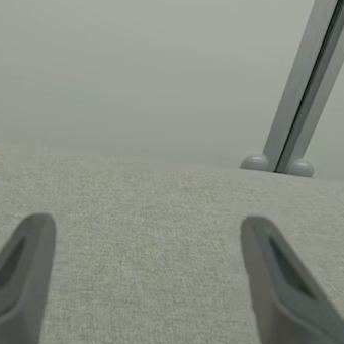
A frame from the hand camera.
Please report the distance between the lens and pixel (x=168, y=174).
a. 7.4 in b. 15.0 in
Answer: b
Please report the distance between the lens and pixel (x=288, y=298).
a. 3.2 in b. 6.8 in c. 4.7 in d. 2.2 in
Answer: a
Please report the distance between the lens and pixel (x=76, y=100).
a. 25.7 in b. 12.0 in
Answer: a
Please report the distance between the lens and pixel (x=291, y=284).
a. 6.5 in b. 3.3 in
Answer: b
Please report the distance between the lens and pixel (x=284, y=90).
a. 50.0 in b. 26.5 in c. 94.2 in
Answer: b
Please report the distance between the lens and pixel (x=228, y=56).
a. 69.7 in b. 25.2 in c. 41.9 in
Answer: b
